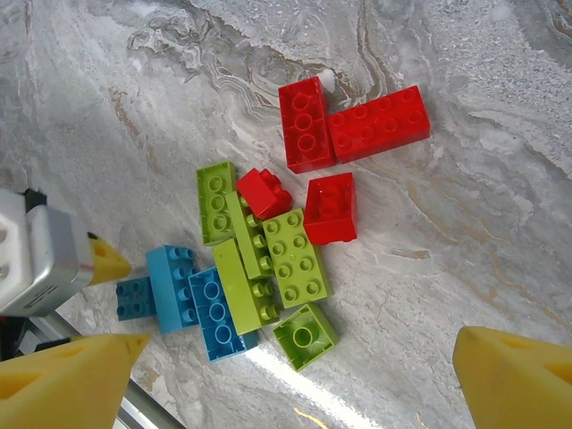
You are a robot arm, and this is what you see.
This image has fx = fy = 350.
Q1. the surface at (334, 384) vs the surface at (483, 363), which is further away
A1. The surface at (334, 384) is the farther one.

Q2. the surface at (101, 25) vs the surface at (297, 344), which is further away
A2. The surface at (101, 25) is the farther one.

Q3. the surface at (456, 33) vs the surface at (37, 89), which is further away
A3. The surface at (37, 89) is the farther one.

Q4. At what distance from the camera does the surface at (420, 83) appear?
A4. Somewhere near 249 millimetres.

Q5. Give me the direct distance from the surface at (483, 363) to the surface at (297, 344).
A5. I get 159 millimetres.

